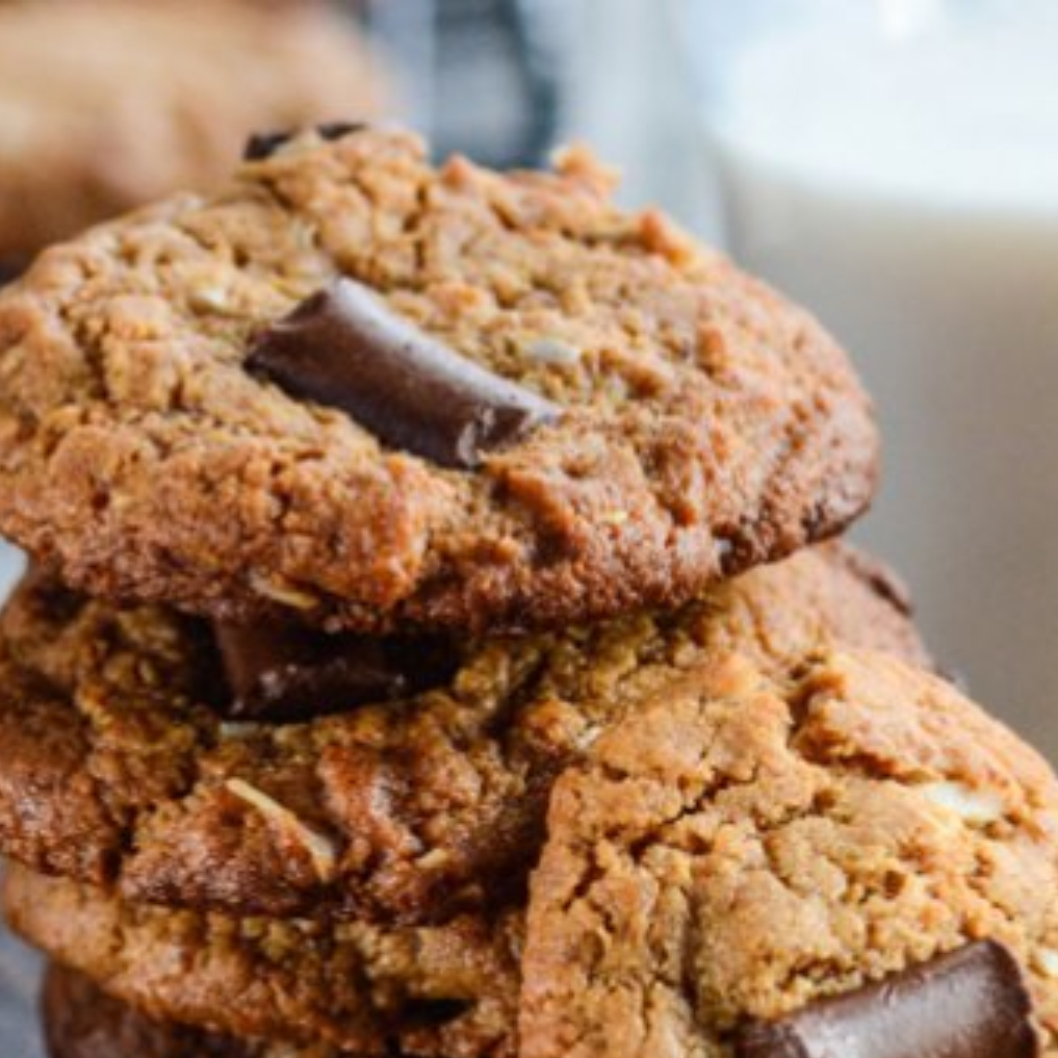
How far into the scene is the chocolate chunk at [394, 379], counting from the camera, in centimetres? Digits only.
34.2
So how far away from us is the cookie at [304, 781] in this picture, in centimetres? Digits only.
34.1
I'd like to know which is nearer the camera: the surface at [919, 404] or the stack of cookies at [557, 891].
stack of cookies at [557, 891]
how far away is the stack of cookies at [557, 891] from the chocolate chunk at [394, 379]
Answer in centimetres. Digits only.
4.0
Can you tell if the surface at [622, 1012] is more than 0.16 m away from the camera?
yes
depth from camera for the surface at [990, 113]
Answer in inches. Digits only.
16.6
